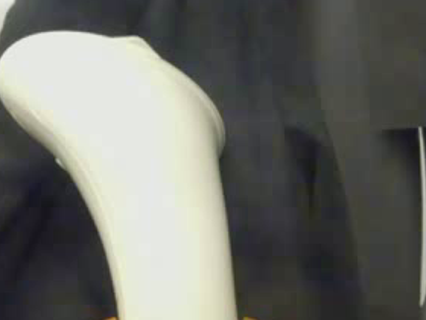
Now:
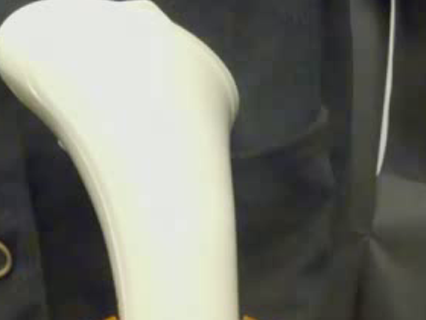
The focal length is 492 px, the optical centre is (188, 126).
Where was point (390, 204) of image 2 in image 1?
out of view
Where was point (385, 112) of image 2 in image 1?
[424, 252]
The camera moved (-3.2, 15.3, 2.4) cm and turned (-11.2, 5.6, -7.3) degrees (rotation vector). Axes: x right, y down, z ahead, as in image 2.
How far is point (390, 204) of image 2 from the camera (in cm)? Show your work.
In image 1: out of view, so can't triangulate
Estimated depth ≈ 78.9 cm
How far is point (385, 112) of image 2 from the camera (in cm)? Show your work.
In image 1: (424, 252)
Lens distortion: too large to triangulate
Estimated depth ≈ 78.0 cm
